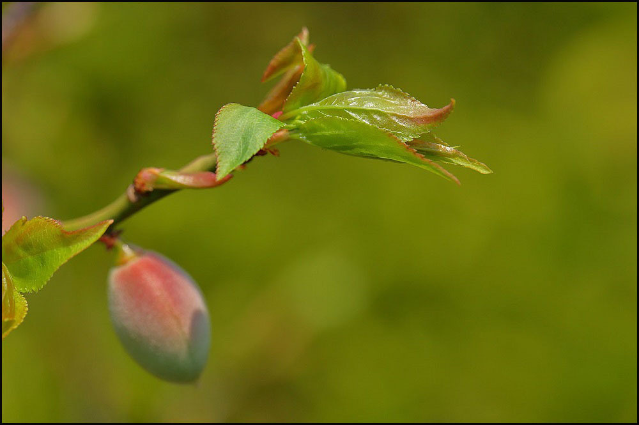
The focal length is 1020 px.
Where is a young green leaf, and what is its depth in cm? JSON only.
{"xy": [378, 110], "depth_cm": 12.5}
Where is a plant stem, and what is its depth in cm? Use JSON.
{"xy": [150, 197], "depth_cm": 13.0}
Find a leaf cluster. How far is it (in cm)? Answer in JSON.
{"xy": [333, 118], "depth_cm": 12.1}
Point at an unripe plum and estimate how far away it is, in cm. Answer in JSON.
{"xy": [160, 316], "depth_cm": 14.6}
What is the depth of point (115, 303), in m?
0.15
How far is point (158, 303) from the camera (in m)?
0.15
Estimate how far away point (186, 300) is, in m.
0.15
